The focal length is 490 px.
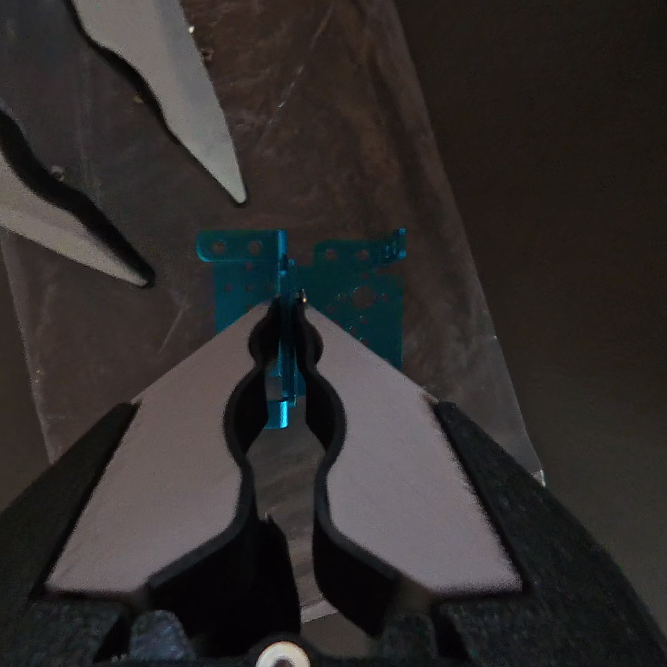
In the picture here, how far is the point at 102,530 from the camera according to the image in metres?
0.066

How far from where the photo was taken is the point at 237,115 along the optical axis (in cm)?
19.8

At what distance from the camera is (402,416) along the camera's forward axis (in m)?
0.093

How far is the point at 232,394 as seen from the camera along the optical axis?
0.094 metres

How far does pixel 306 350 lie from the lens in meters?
0.124

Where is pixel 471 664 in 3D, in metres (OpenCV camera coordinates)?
(0.014, 0.036, 0.053)

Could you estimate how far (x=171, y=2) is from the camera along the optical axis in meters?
0.106

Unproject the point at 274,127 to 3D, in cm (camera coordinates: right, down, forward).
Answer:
(-2.6, -8.2, 19.9)

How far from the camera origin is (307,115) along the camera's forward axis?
202 mm

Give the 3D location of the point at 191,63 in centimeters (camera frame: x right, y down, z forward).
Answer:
(-3.4, -6.2, 11.3)

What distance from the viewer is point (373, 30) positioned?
21.1 cm

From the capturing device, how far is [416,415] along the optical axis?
0.093m
